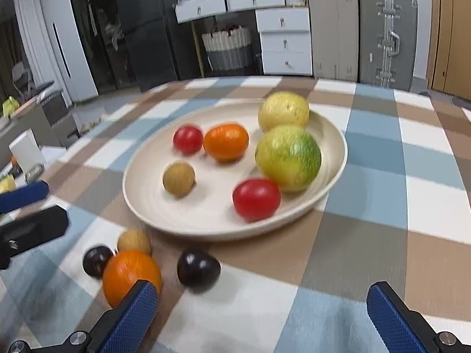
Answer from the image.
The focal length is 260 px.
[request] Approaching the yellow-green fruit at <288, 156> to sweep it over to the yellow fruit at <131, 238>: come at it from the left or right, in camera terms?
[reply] right
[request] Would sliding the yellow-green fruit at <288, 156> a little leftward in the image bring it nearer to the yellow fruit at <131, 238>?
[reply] yes
